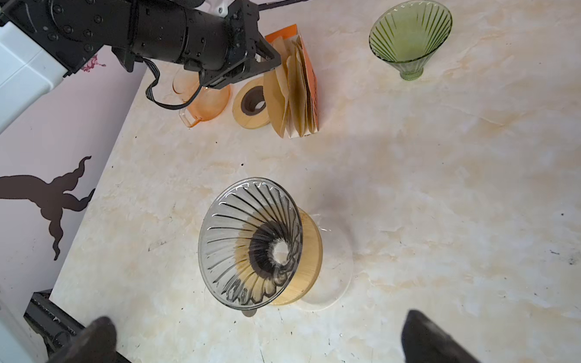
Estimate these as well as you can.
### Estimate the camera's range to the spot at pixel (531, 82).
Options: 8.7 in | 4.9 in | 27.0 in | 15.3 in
15.3 in

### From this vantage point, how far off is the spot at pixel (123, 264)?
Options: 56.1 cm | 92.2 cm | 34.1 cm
56.1 cm

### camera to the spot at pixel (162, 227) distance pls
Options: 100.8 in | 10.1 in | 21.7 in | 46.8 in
21.7 in

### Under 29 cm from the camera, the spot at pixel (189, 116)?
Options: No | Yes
No

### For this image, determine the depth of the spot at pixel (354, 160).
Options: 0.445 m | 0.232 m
0.445 m

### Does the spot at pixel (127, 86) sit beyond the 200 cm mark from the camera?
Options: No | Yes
No

